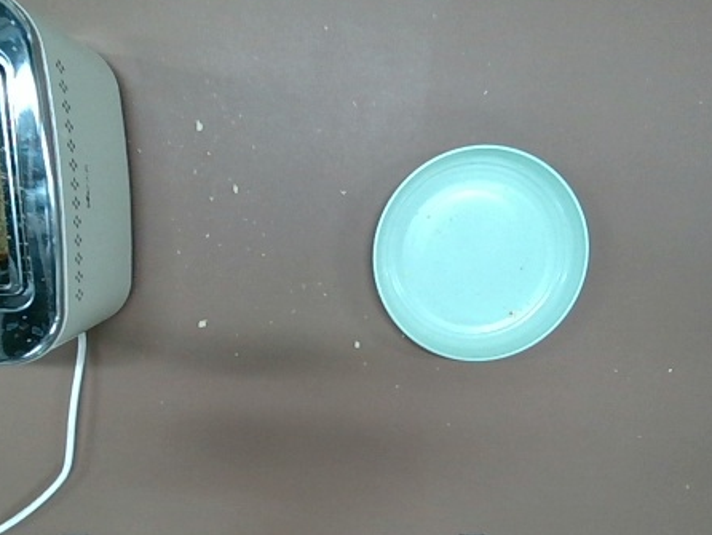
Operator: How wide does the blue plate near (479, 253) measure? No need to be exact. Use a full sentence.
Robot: Measured across, the blue plate near (479, 253) comes to 20cm.
